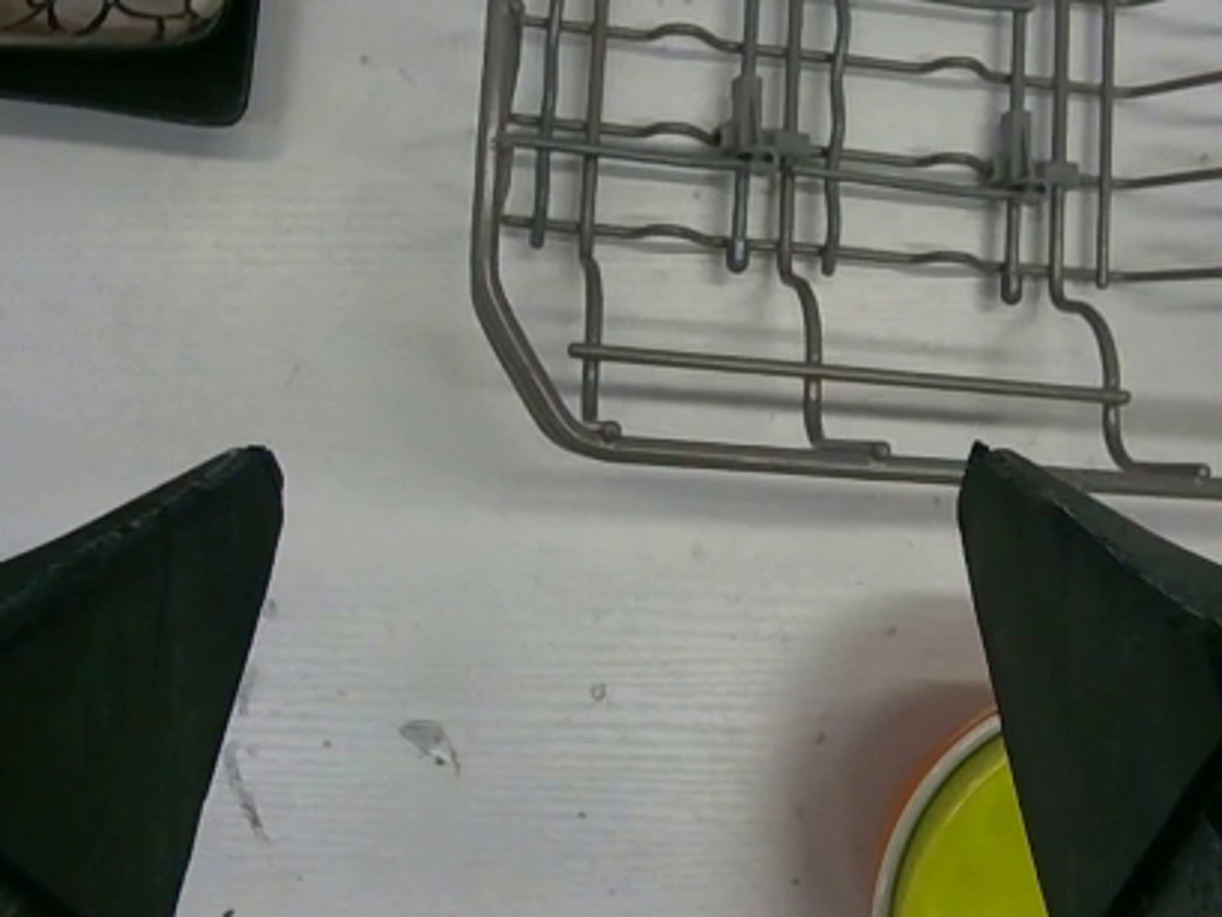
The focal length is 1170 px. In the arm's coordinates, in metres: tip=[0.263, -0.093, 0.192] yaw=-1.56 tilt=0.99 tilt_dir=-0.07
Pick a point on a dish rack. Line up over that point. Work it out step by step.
Dish rack: at (1044, 25)
Spot straight below the gripper: (548, 511)
Offset right in the picture ~ 0.148 m
Offset up in the picture ~ 0.148 m
Picture right, in the arm's axes = (cos(yaw), sin(yaw)) = (cos(-1.56), sin(-1.56)) = (0.011, -1.000)
Picture up, in the arm's axes = (-sin(yaw), cos(yaw)) = (1.000, 0.011)
Move = offset right * picture right + offset up * picture up = 0.148 * (0.011, -1.000) + 0.148 * (1.000, 0.011) = (0.150, -0.146) m
Target = tip + move = (0.263, -0.093) + (0.150, -0.146) = (0.413, -0.239) m
Distance to move = sqrt(0.150**2 + (-0.146)**2) = 0.209 m
Lined up before moving (within 0.02 m)? 0.209 >= 0.02, so no
